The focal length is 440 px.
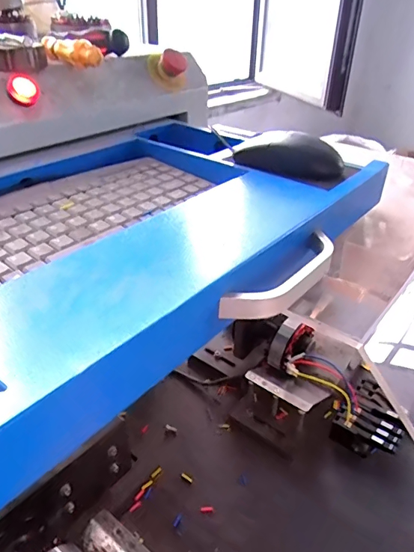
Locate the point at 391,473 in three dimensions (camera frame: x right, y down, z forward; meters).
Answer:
(0.235, 0.253, 0.561)

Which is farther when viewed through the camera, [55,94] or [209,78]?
[209,78]

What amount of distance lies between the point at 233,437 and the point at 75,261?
0.408 metres

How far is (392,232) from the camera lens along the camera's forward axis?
153.5 cm

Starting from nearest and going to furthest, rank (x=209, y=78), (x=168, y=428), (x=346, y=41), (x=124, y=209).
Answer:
(x=124, y=209) → (x=168, y=428) → (x=346, y=41) → (x=209, y=78)

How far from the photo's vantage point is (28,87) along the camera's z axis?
0.456 meters

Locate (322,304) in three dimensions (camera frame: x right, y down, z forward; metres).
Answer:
(0.219, 0.055, 0.835)

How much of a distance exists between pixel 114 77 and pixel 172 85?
92mm

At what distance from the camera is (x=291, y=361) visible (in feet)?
2.030

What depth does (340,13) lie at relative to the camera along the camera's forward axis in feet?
4.447

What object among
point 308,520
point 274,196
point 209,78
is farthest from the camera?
point 209,78

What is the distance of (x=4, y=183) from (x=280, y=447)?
1.523 ft

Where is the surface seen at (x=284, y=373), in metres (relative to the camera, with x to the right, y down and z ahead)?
(0.112, 0.142, 0.640)

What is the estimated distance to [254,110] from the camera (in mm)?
1713

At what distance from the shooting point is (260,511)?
1.682ft

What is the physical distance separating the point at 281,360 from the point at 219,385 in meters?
0.113

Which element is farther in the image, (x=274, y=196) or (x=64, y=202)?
(x=274, y=196)

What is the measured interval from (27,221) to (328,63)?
1.338 m

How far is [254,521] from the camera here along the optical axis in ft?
1.661

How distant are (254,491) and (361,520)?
0.123 m

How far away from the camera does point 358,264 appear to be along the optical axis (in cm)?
164.5

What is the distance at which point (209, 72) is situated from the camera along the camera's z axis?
81.55 inches

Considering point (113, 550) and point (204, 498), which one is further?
point (204, 498)
